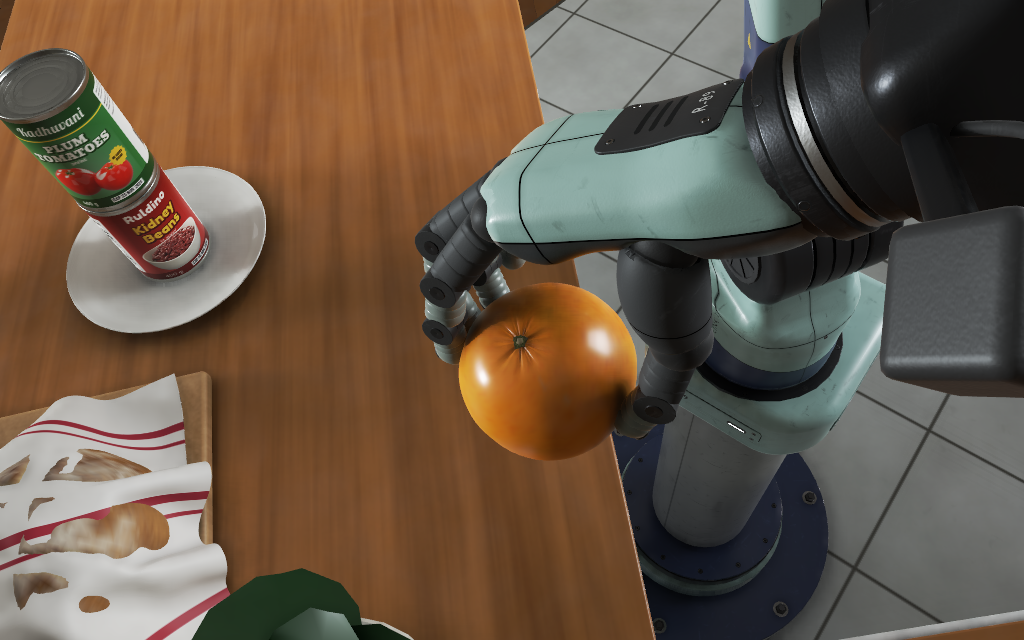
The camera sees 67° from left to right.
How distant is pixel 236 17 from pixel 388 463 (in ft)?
2.070

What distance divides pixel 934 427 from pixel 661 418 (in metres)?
1.483

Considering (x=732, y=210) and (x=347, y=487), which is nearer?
(x=732, y=210)

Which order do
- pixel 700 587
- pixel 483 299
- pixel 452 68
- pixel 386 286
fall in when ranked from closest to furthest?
pixel 483 299 → pixel 386 286 → pixel 452 68 → pixel 700 587

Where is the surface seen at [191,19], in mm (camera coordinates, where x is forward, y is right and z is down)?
(964, -399, -374)

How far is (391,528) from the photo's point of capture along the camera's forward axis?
0.617 meters

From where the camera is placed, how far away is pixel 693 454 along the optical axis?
39.83 inches

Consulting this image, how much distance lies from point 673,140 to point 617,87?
197.4cm

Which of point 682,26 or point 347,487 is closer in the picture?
point 347,487

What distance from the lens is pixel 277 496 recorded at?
640 mm

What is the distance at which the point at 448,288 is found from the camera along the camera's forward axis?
0.288 m

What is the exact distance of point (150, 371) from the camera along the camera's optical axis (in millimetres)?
713

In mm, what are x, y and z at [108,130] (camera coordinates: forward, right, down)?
(613, -319, -150)

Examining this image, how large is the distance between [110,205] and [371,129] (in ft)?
0.933

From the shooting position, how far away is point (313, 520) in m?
0.627

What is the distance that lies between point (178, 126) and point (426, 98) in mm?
283

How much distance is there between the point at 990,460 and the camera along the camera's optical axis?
149.8cm

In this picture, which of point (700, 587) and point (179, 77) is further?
point (700, 587)

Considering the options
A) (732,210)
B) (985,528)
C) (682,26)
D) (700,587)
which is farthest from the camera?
(682,26)

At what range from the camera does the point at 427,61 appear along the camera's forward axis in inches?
34.78

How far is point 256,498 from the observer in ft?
2.102

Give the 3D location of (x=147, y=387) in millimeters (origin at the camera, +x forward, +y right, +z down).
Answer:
(684, -322, 60)

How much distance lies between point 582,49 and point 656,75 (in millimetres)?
231
